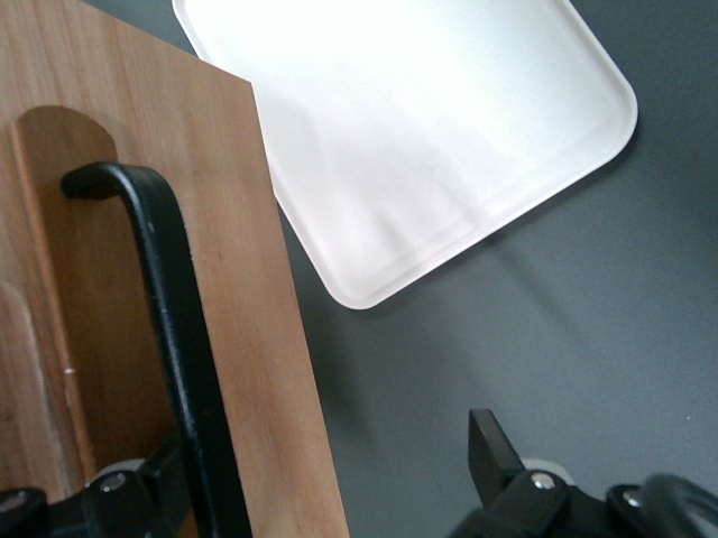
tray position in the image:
(426, 136)
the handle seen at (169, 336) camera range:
11.1 cm.
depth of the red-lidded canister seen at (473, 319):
Not in this picture.
